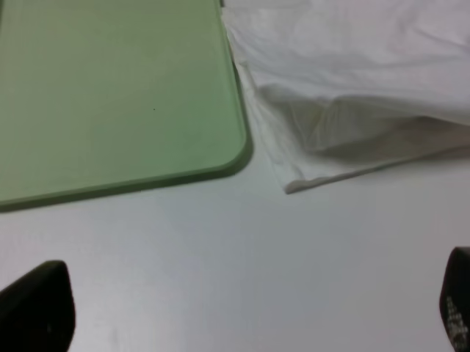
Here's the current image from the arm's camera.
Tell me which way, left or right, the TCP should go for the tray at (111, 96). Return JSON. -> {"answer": "left"}
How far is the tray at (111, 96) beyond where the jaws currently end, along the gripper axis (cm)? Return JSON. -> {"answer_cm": 34.8}
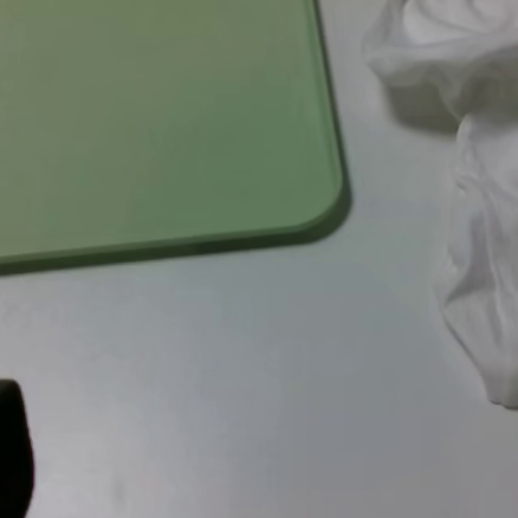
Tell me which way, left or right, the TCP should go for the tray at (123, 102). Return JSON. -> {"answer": "left"}
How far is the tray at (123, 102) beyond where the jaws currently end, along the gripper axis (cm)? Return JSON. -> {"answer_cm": 35.3}
